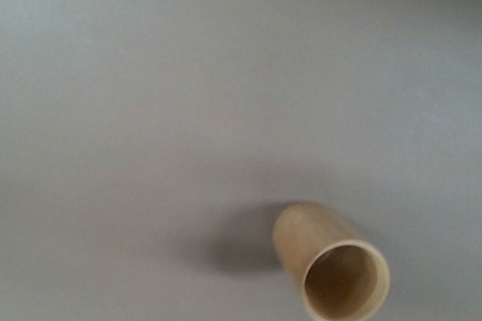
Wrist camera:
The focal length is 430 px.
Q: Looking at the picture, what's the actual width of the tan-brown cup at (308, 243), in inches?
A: The real-world width of the tan-brown cup at (308, 243) is close to 2.8 inches.
